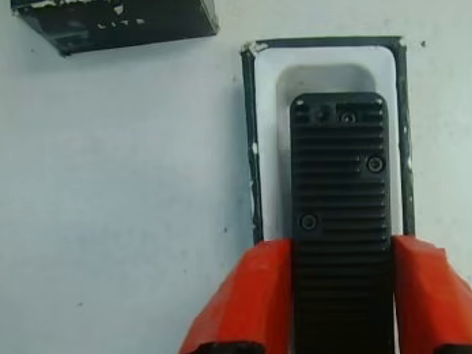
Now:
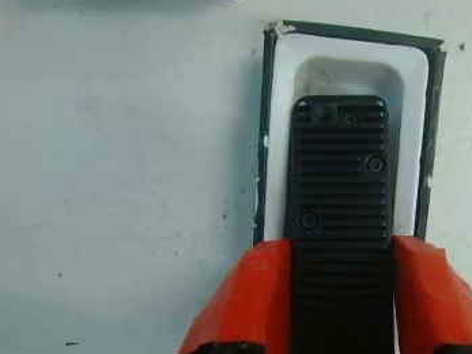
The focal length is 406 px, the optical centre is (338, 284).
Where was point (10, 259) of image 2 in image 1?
[33, 297]
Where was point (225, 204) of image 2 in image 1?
[224, 219]
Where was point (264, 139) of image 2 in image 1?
[253, 146]
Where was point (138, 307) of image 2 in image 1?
[153, 326]
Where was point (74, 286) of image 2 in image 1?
[92, 315]
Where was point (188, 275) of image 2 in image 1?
[197, 290]
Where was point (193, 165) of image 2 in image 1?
[192, 187]
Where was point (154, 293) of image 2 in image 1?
[167, 311]
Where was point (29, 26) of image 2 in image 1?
[36, 87]
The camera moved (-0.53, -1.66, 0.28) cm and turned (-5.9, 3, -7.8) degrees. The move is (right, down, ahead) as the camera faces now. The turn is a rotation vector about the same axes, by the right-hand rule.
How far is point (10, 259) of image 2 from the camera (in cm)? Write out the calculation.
Match in image 1: (33, 297)
Lens distortion: small
Corrected for the turn = (33, 297) rotated by (5.9, -3, 7.8) degrees = (0, 210)
Disparity in y = 210 − 259 = -49 px
Pixels from centre = 210 − 284 = -74 px
Depth = (focal length × move down − pixels from centre × move ahead) / disparity = (406 × (-1.66) − (-74) × 0.28) / (-49) = (-673.96 − (-20.72)) / (-49) = -653.24 / (-49) = 13.3 cm
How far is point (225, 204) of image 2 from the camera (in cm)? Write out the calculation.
Match in image 1: (224, 219)
Lens distortion: small
Corrected for the turn = (224, 219) rotated by (5.9, -3, 7.8) degrees = (211, 157)
Disparity in y = 157 − 204 = -47 px
Pixels from centre = 157 − 284 = -127 px
Depth = (focal length × move down − pixels from centre × move ahead) / disparity = (406 × (-1.66) − (-127) × 0.28) / (-47) = (-673.96 − (-35.56)) / (-47) = -638.4 / (-47) = 13.6 cm
